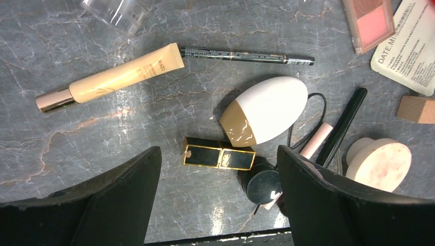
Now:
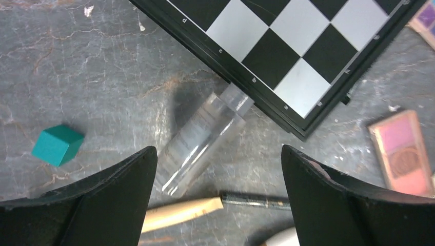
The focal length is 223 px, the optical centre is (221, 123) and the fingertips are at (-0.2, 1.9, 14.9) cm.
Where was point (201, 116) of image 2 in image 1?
out of view
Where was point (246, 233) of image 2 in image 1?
[214, 97]
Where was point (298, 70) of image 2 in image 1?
out of view
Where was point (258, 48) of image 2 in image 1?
out of view
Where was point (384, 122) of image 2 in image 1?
out of view
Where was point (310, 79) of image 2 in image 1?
out of view
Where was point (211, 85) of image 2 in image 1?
out of view
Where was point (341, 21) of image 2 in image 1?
out of view
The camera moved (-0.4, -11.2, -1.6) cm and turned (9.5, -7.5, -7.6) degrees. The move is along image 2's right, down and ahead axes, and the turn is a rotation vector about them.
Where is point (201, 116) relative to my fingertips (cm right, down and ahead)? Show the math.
Same point in image 1: out of view, so can't triangulate
Estimated depth ≈ 18.7 cm
Right of the camera = (x − centre x) × depth ÷ focal length = (201 − 221) × 18.7 ÷ 223 = -1.7 cm
Down from the camera = (y − centre y) × depth ÷ focal length = (116 − 123) × 18.7 ÷ 223 = -0.6 cm
Offset = (right, down, depth) − fingertips = (-1.7, -0.6, 18.7) − (-0.2, 1.9, 14.9) = (-1.5, -2.5, 3.8) cm
Would closing now pinch that exact spot? no
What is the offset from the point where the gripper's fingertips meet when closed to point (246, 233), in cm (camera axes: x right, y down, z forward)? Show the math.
Same point in image 1: (214, 97)
Lens distortion: small
Corrected for the turn = (214, 97) rotated by (-9.5, 7.5, 7.6) degrees = (244, 135)
Parallax in y = 135 − 233 = -98 px
Pixels from centre = 135 − 123 = 12 px
Depth = (focal length × move down − pixels from centre × move ahead) ÷ parallax = (223 × (-11.2) − 12 × (-1.6)) ÷ (-98) = (-2497.6 − (-19.2)) ÷ (-98) = -2478.4 ÷ (-98) = 25.3 cm
Right of the camera ≈ 2.9 cm
Down from the camera ≈ 12.7 cm
Offset = (right, down, depth) − fingertips = (2.9, 12.7, 25.3) − (-0.2, 1.9, 14.9) = (3.1, 10.8, 10.4) cm
Would closing now pinch that exact spot? no
